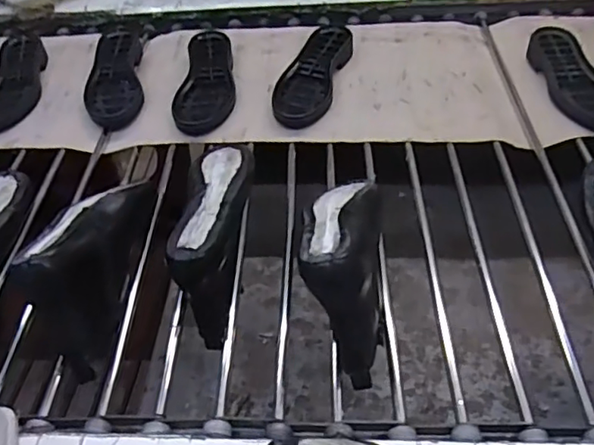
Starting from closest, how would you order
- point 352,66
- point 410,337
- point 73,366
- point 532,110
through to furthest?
point 73,366 < point 410,337 < point 532,110 < point 352,66

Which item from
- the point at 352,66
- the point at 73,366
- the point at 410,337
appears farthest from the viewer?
the point at 352,66

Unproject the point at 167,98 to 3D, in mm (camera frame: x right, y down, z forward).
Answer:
(-210, -201, 945)

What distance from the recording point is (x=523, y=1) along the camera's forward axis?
42.92 inches

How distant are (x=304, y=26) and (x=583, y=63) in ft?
1.620

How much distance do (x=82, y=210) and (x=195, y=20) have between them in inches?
24.13

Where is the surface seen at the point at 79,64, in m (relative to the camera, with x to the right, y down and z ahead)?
(-0.387, -0.281, 1.035)

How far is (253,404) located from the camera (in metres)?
0.736

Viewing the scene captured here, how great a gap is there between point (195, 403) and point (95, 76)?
583 millimetres

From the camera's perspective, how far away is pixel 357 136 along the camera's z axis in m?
0.865

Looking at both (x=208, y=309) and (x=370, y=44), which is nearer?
(x=208, y=309)

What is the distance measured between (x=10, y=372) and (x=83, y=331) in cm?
8.8

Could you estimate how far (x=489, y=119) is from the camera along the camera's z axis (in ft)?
2.798

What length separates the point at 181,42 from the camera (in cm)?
109.1

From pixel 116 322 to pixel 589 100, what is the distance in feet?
2.416

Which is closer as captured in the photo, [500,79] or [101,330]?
[101,330]

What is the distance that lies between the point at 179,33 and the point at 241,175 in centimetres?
54.5

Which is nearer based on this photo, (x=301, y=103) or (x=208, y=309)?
(x=208, y=309)

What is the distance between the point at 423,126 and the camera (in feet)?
2.767

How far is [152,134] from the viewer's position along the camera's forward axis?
2.938ft

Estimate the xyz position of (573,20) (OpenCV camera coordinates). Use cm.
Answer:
(50.7, -37.1, 105.7)

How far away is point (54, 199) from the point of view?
79.8 centimetres

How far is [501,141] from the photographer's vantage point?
813 mm
